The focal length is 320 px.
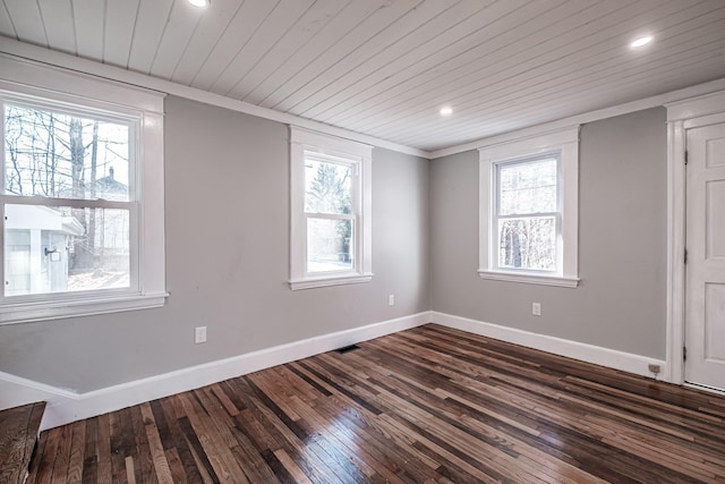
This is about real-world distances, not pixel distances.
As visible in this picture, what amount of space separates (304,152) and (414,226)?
6.10 ft

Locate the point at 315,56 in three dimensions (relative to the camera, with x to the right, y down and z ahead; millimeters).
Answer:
(-310, -1226, 2137)

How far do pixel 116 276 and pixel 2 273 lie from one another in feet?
1.85

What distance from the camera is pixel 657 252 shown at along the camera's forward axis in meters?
2.80

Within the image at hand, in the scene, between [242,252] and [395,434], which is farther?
[242,252]

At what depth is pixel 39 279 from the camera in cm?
213

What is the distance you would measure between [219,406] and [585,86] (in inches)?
147

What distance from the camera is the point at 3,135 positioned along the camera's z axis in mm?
2023

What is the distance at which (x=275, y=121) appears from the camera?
10.2ft

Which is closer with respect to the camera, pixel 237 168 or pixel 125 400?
pixel 125 400

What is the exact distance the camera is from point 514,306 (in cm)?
372

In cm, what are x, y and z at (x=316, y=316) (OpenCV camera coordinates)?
(-49, 79, 344)

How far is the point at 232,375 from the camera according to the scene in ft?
9.30

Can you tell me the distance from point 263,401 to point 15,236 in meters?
1.95

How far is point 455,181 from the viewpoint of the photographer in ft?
14.1

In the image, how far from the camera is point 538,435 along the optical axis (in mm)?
2008

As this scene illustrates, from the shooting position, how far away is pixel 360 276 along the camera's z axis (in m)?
3.82

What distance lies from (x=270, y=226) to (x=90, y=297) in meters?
1.42

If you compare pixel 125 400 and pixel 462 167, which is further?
pixel 462 167

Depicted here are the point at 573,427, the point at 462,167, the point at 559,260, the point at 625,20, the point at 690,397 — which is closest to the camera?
the point at 625,20

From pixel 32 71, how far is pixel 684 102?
473cm

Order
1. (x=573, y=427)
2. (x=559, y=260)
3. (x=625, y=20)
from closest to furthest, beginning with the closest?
(x=625, y=20) < (x=573, y=427) < (x=559, y=260)

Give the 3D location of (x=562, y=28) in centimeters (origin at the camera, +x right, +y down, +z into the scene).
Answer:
(114, -121, 184)
